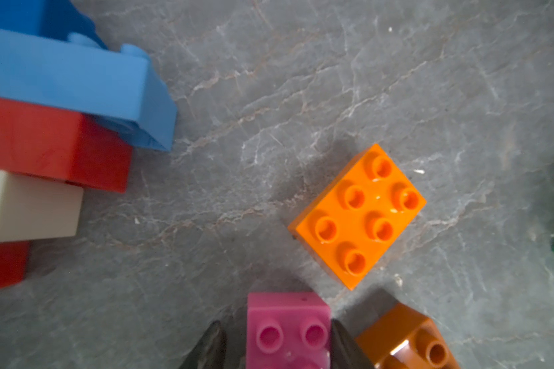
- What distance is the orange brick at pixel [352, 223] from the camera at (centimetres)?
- approximately 8.9 cm
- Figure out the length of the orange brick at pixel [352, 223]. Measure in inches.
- approximately 1.9 in
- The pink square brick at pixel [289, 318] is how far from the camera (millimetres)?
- approximately 84 mm
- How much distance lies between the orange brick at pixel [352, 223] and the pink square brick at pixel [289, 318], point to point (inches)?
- approximately 1.6 in
